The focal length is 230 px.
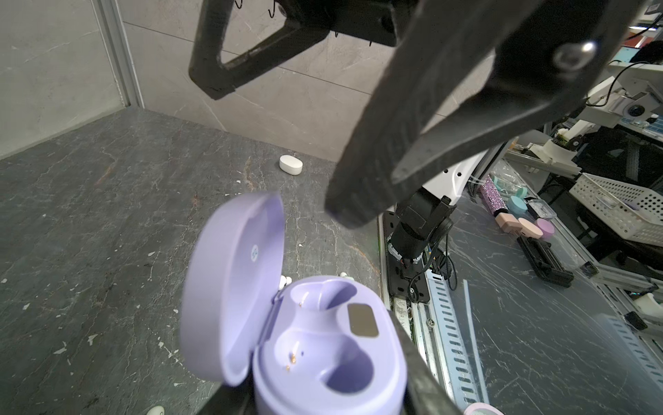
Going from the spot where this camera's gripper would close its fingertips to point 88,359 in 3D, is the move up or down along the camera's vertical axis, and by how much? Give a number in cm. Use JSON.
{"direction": "down", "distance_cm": 11.4}

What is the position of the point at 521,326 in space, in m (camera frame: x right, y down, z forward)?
(0.331, 0.212, 0.403)

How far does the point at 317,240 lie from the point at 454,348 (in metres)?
0.27

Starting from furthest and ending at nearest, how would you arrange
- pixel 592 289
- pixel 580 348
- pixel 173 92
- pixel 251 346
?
pixel 173 92 > pixel 592 289 > pixel 580 348 > pixel 251 346

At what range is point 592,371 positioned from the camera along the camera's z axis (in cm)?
37.1

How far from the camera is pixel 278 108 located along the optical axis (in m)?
0.66

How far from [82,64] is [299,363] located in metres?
0.81

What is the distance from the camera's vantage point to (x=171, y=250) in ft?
1.19

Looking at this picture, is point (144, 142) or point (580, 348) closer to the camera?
point (580, 348)

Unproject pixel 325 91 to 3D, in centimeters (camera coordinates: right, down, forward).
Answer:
(-1.6, -26.0, 61.6)

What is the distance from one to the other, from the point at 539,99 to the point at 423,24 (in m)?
0.05

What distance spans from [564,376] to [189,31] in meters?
0.98

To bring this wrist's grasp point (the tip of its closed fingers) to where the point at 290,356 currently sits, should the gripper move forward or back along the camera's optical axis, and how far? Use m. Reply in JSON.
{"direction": "back", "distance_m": 0.032}

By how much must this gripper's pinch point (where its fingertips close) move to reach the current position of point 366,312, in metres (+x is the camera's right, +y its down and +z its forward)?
(0.012, -0.016, -0.019)

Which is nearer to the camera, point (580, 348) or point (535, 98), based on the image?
point (535, 98)

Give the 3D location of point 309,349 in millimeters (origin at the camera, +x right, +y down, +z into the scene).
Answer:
(-6, 40, 65)

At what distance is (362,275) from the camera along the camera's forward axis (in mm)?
408

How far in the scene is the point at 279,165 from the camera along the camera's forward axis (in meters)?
0.59

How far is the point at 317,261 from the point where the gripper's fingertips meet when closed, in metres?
0.32

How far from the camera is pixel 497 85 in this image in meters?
0.07

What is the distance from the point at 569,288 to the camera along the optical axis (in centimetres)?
49.8

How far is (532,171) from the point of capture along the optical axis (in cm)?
102.2

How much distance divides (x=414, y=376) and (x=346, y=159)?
6.2 cm

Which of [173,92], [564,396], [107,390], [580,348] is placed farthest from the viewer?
[173,92]

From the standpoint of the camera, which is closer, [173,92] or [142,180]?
[142,180]

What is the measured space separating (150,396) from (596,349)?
0.67 meters

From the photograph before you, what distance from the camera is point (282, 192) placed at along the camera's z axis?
20.63 inches
